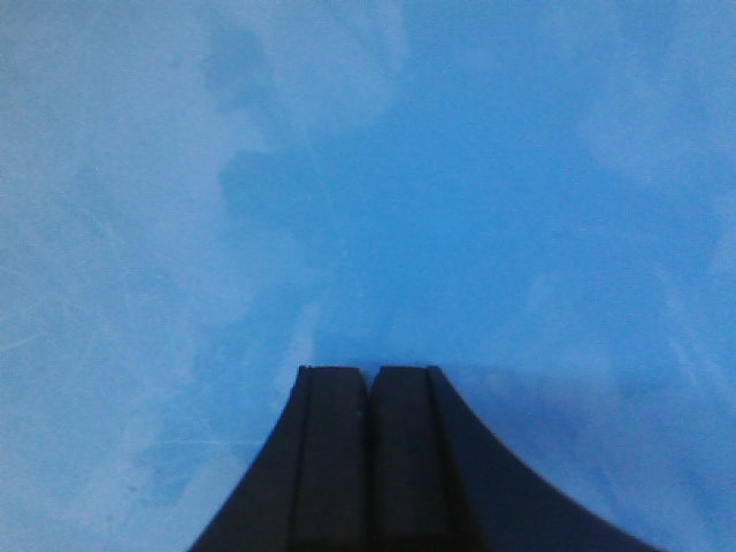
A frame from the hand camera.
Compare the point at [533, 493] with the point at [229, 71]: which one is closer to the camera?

The point at [533, 493] is the nearer one.

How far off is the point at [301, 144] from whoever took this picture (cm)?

Around 12.0 centimeters.

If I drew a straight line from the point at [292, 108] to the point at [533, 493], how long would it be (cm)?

Around 8.5 centimeters.

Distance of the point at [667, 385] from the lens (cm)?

Around 12.3 centimeters.

